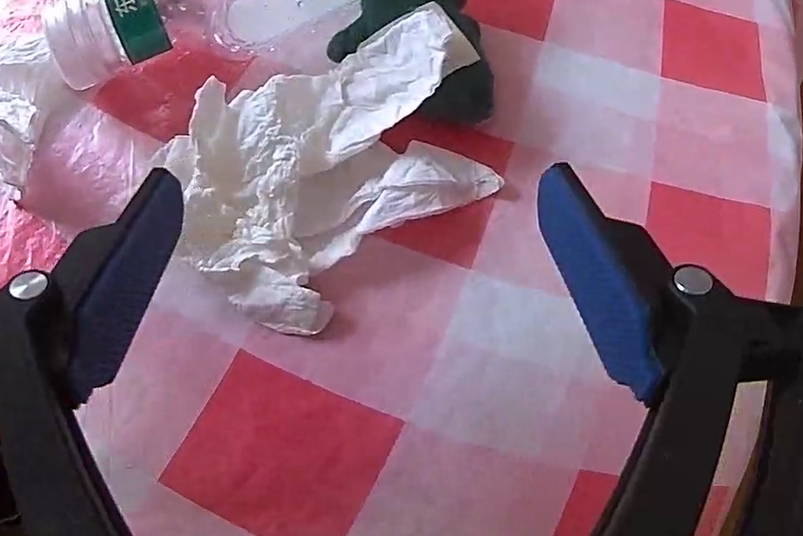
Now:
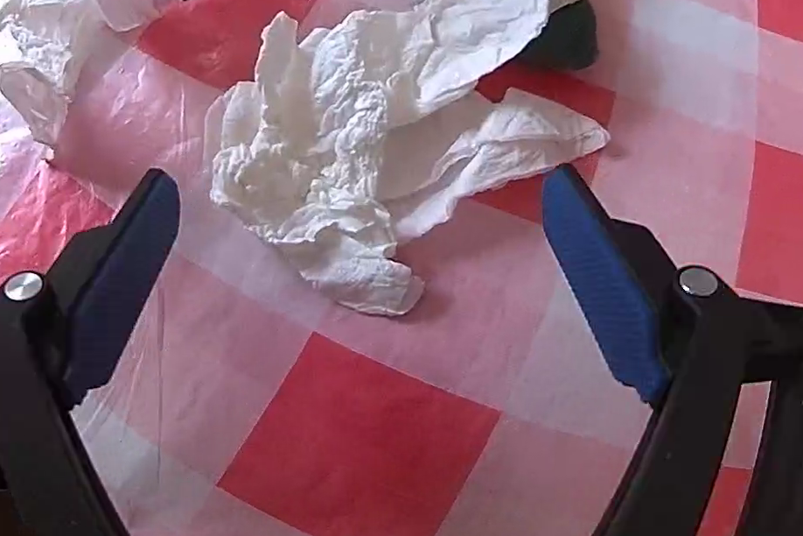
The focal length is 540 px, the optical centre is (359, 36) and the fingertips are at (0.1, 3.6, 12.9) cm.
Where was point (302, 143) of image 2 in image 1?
[229, 188]
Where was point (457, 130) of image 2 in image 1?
[363, 177]
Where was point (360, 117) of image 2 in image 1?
[277, 166]
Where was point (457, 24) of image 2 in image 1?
[364, 85]
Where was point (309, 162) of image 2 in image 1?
[235, 205]
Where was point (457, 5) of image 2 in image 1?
[366, 69]
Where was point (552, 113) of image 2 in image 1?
[450, 161]
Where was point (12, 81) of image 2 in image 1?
out of view
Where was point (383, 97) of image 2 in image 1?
[296, 149]
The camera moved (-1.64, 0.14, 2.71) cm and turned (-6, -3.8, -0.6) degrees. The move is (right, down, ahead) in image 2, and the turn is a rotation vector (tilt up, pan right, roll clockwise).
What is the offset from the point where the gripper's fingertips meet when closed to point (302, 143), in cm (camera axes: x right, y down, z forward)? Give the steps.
Match in image 1: (229, 188)
Lens distortion: too large to triangulate
Estimated depth ≈ 16.0 cm
Right of the camera = (x - centre x) * depth / focal length = (302 - 359) * 16.0 / 540 = -1.7 cm
Down from the camera = (y - centre y) * depth / focal length = (143 - 36) * 16.0 / 540 = 3.2 cm
From the fingertips = (right, down, depth) - fingertips = (-1.7, 3.2, 16.0) - (0.1, 3.6, 12.9) = (-1.8, -0.4, 3.1) cm
Between the fingers? no
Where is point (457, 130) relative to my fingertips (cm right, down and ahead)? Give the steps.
Match in image 1: (363, 177)
Lens distortion: small
Without the rotation = (363, 177) rotated by (6, 3.8, 0.6) degrees = (397, 118)
Disparity in x = 397 - 457 = -60 px
Pixels from centre = 397 - 359 = 38 px
Depth = (focal length * move right - pixels from centre * move ahead) / disparity = (540 * (-1.64) - 38 * 2.71) / (-60) = (-885.6 - 102.98) / (-60) = -988.58 / (-60) = 16.5 cm
Right of the camera = (x - centre x) * depth / focal length = (457 - 359) * 16.5 / 540 = 3.0 cm
Down from the camera = (y - centre y) * depth / focal length = (130 - 36) * 16.5 / 540 = 2.9 cm
From the fingertips = (right, down, depth) - fingertips = (3.0, 2.9, 16.5) - (0.1, 3.6, 12.9) = (2.9, -0.7, 3.6) cm
Between the fingers? no
